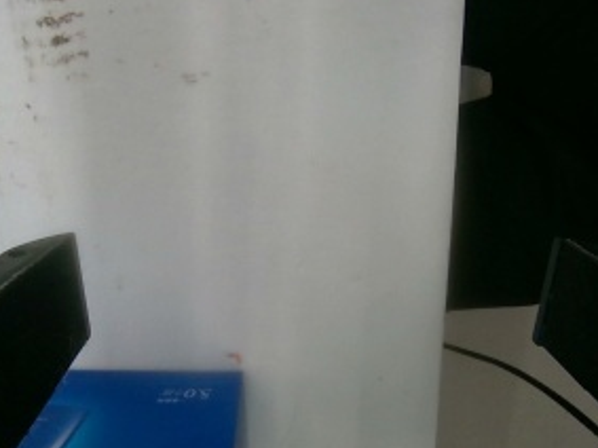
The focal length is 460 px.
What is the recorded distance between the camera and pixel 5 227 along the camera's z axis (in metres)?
0.288

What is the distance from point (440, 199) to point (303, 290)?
0.346 feet

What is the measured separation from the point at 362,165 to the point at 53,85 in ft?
0.641

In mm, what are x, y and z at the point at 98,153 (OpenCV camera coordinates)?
(-126, -44, 280)

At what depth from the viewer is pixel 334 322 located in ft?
1.028

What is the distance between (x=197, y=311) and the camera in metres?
0.307

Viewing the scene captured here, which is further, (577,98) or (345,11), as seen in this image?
(577,98)

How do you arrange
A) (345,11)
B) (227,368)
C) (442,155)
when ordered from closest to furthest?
(345,11) → (442,155) → (227,368)

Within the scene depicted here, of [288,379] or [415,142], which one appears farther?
[288,379]

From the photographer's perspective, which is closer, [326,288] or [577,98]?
[326,288]

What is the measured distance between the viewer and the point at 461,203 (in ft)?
1.405

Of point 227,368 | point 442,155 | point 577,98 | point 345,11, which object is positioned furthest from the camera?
point 577,98

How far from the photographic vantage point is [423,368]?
12.79 inches

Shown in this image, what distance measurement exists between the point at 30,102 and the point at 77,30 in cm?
5.3

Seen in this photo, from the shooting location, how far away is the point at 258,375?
12.59 inches

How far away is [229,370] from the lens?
1.043 feet

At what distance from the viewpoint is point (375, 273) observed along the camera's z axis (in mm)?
307

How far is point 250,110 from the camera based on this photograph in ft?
0.916

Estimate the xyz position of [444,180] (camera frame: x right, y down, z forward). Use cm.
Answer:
(9.1, -2.7, 29.5)

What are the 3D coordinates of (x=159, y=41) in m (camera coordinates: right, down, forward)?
(-0.083, -0.108, 0.267)

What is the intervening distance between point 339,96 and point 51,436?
26.1 centimetres

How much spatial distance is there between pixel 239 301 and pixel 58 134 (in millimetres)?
157

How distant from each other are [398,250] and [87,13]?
0.239m
